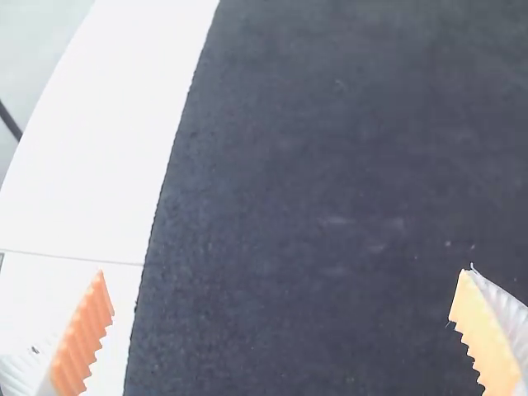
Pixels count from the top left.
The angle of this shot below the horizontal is 58°.
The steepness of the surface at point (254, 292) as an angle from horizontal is 2°.
